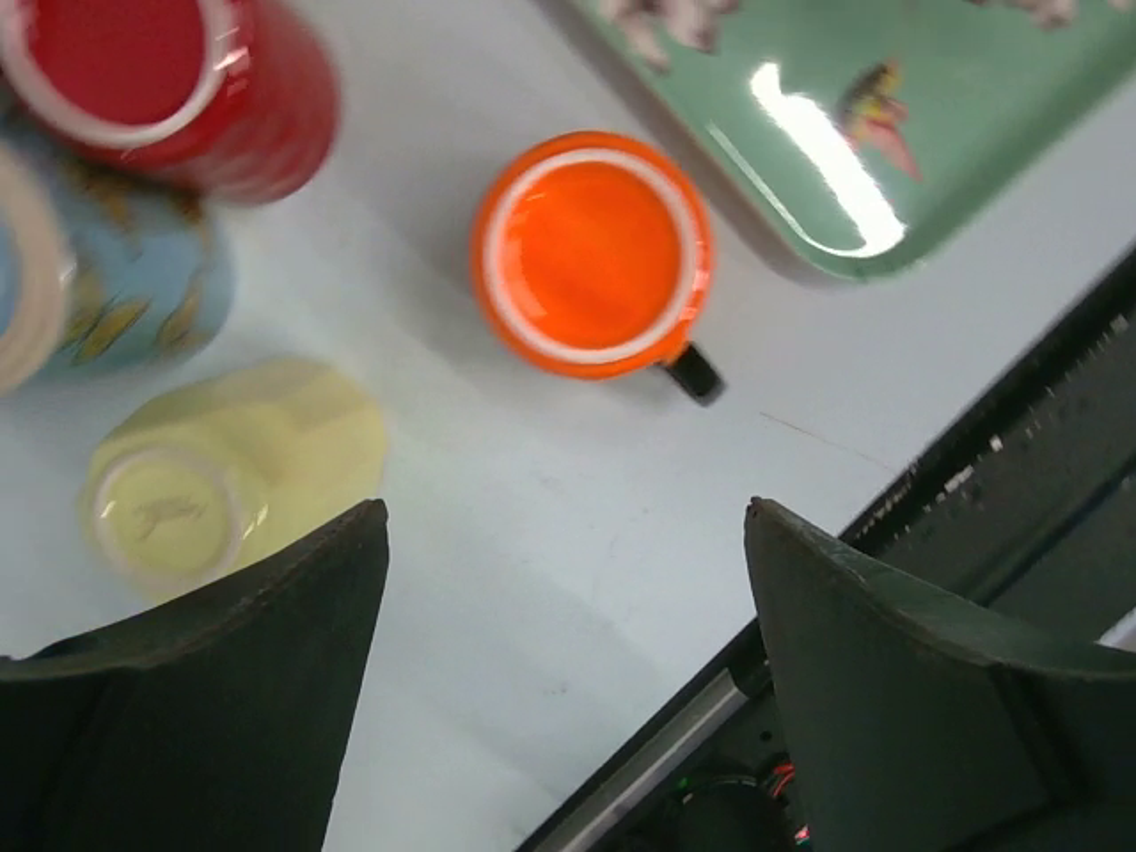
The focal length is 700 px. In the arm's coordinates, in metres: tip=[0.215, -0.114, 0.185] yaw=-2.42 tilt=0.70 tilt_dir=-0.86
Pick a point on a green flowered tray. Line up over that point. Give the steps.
Green flowered tray: pixel (865, 119)
Where the gripper would land: (567, 400)
Offset right in the picture: about 0.129 m
Offset up in the picture: about 0.122 m
Picture right, in the arm's axes = (cos(yaw), sin(yaw)) = (cos(-2.42), sin(-2.42)) = (-0.751, -0.661)
Picture up, in the arm's axes = (-sin(yaw), cos(yaw)) = (0.661, -0.751)
Move = offset right * picture right + offset up * picture up = 0.129 * (-0.751, -0.661) + 0.122 * (0.661, -0.751) = (-0.016, -0.177) m
New position = tip + move = (0.215, -0.114) + (-0.016, -0.177) = (0.199, -0.291) m
Distance to move = sqrt((-0.016)^2 + (-0.177)^2) = 0.178 m
Already lined up (within 0.02 m)? 0.178 >= 0.02, so no
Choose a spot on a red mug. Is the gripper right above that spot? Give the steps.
Red mug: pixel (210, 96)
Where the gripper would land: (567, 400)
Offset right in the picture: about -0.113 m
Offset up in the picture: about 0.110 m
Picture right, in the arm's axes = (cos(yaw), sin(yaw)) = (cos(-2.42), sin(-2.42)) = (-0.751, -0.661)
Picture up, in the arm's axes = (-sin(yaw), cos(yaw)) = (0.661, -0.751)
Move = offset right * picture right + offset up * picture up = -0.113 * (-0.751, -0.661) + 0.110 * (0.661, -0.751) = (0.158, -0.008) m
New position = tip + move = (0.215, -0.114) + (0.158, -0.008) = (0.373, -0.122) m
Distance to move = sqrt(0.158^2 + (-0.008)^2) = 0.158 m
Lined up (within 0.02 m)? 0.158 >= 0.02, so no
